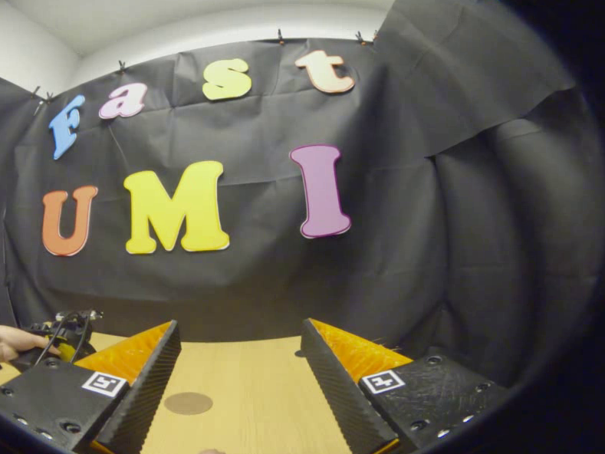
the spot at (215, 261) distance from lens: 683 millimetres.
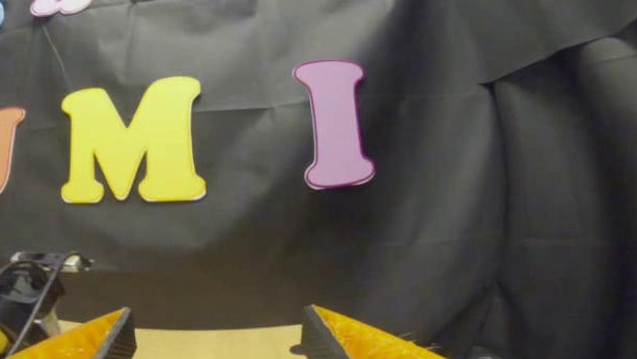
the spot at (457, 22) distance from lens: 780 millimetres.
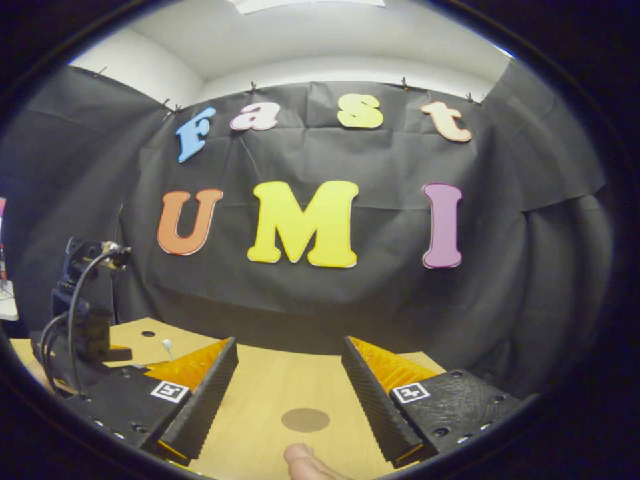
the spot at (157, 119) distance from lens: 886 millimetres.
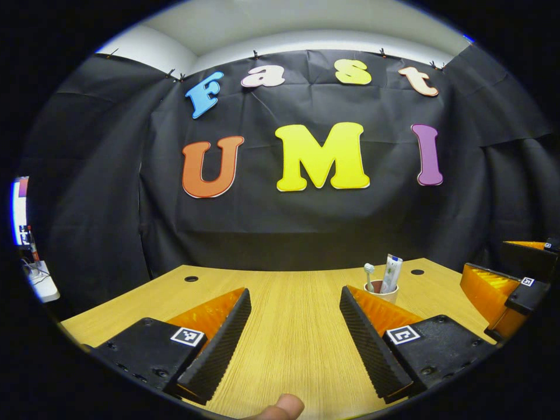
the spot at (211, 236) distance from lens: 744 millimetres.
